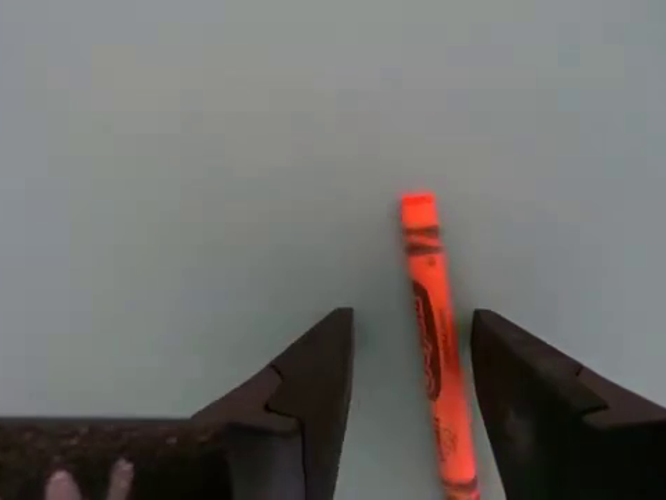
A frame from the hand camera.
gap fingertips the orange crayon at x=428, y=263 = 0.8 in.
